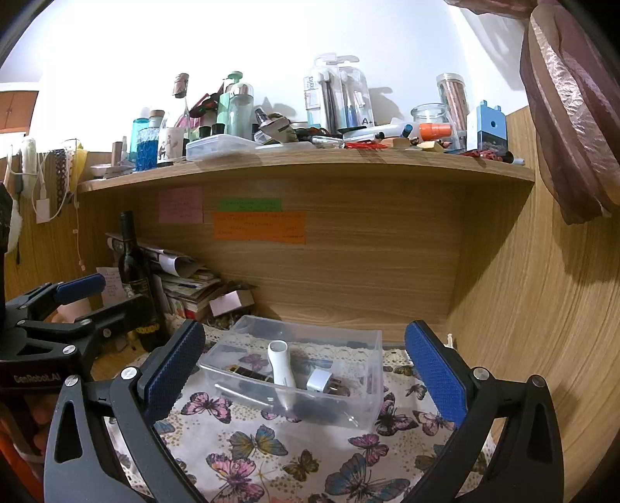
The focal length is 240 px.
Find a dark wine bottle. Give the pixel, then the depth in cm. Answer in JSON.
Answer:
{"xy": [136, 271], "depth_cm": 36.8}

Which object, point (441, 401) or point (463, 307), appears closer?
point (441, 401)

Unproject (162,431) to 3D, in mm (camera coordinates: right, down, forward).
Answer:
(-199, 246, 222)

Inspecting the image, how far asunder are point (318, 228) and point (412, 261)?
0.643ft

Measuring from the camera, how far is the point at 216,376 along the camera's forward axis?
0.30 m

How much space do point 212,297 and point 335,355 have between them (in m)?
0.27

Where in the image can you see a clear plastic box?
[367, 391]

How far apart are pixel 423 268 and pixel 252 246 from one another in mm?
355

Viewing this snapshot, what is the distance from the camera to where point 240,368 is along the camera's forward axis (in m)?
0.37

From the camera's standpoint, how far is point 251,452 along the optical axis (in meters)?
0.22

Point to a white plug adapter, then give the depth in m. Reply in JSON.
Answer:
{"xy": [319, 381], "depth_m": 0.323}

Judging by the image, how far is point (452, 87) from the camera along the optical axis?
271 millimetres

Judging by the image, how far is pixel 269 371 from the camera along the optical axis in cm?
38.6

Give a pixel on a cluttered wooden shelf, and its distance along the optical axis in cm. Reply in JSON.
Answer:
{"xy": [310, 161], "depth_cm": 22.4}

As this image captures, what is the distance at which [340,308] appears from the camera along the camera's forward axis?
493mm

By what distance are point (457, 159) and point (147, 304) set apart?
28.8cm

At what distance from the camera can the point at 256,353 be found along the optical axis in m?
0.43

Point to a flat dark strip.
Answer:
[248,373]

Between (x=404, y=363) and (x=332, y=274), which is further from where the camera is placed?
(x=332, y=274)

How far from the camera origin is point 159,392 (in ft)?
0.20

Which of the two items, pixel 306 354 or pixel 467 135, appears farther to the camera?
pixel 306 354

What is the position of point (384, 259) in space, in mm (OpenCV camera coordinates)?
(155, 5, 447)
